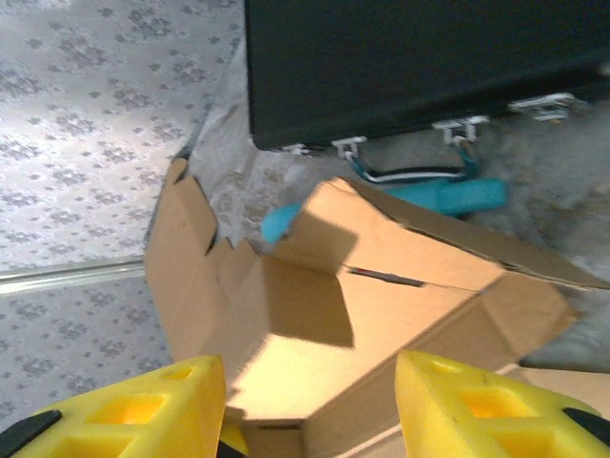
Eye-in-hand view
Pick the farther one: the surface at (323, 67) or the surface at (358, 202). surface at (323, 67)
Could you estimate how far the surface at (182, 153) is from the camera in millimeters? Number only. 648
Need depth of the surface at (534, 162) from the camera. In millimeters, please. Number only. 224
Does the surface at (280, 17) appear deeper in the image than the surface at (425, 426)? yes
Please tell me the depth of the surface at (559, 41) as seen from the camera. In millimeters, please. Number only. 155
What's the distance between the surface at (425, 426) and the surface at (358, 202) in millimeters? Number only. 103
